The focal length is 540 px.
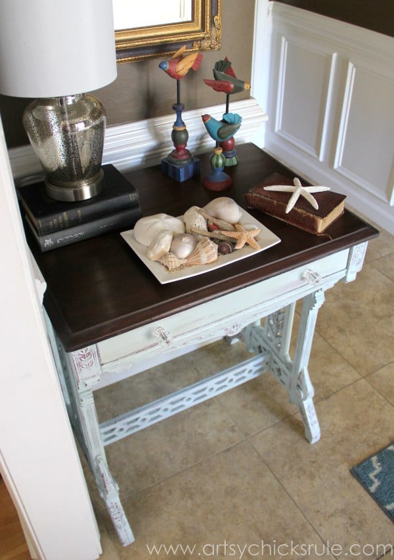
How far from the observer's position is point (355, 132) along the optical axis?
273cm

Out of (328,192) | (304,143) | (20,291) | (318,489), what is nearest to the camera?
(20,291)

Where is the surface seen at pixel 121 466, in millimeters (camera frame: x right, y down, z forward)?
(-235, 583, 1690)

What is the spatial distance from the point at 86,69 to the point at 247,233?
49cm

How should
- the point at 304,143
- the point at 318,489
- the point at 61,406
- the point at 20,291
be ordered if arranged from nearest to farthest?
the point at 20,291
the point at 61,406
the point at 318,489
the point at 304,143

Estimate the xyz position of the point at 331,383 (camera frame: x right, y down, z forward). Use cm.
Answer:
(49, 37, 194)

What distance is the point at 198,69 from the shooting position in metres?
1.55

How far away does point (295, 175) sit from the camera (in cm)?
148

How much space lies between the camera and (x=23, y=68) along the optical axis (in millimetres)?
982

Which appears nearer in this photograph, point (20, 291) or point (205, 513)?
point (20, 291)

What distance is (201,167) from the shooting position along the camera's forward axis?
1575 millimetres

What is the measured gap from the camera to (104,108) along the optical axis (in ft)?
4.09

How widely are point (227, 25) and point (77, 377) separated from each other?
1.06m

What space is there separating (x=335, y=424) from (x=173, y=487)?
22.8 inches

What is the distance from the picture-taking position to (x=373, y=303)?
228 cm

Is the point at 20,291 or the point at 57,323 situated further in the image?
the point at 57,323

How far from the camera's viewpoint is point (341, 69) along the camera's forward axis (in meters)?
2.67

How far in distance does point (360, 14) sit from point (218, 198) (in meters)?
1.69

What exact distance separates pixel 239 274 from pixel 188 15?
29.8 inches

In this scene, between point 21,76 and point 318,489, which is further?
point 318,489

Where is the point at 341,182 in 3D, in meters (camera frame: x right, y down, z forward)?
(0.78, -0.53, 2.92)

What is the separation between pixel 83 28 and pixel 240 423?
129 cm

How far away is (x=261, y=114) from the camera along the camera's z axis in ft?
5.63
